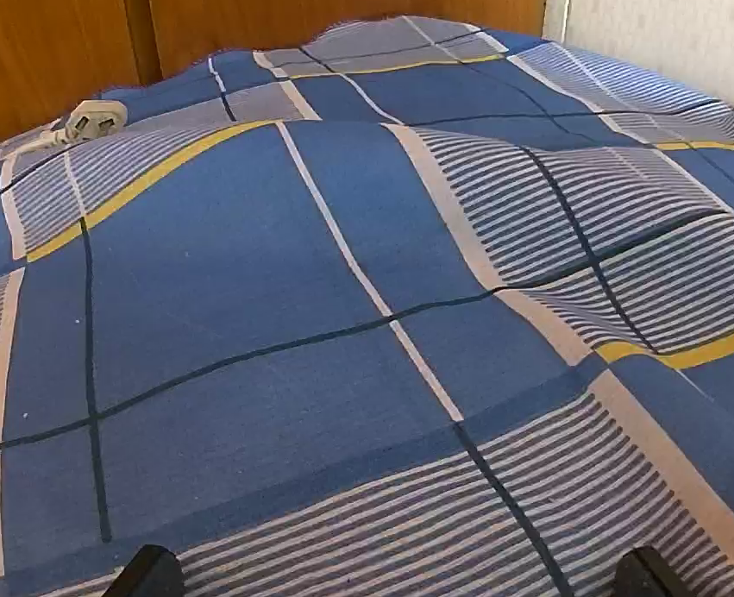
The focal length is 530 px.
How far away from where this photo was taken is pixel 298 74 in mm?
342

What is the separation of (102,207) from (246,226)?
0.236 ft

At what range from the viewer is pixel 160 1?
1.153 feet

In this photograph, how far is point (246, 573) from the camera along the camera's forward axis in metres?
0.102

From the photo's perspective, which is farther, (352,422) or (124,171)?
(124,171)

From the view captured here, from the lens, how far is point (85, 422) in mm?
135

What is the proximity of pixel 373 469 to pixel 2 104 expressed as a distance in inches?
16.50

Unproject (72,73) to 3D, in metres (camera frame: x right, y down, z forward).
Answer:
(-0.234, -0.190, 0.353)

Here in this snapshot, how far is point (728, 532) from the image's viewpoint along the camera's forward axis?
81 millimetres

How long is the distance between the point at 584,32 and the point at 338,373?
1.566 ft

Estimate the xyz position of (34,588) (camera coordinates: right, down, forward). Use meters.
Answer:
(-0.083, 0.065, 0.096)

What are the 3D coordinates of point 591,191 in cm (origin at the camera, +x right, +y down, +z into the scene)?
(7.7, -4.0, 17.1)

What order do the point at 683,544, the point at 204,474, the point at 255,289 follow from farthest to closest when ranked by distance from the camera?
the point at 255,289
the point at 204,474
the point at 683,544

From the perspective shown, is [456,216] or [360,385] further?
[456,216]

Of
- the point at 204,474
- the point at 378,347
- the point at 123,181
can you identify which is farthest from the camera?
the point at 123,181

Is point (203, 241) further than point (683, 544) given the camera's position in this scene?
Yes

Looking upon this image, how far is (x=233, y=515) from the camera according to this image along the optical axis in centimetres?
11.3

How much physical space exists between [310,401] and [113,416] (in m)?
0.058

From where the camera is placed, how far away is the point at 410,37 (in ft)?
1.313

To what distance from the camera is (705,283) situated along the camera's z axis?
0.515ft

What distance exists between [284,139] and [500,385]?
0.405ft

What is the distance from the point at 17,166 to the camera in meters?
0.221

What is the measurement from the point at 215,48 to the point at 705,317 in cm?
40.2
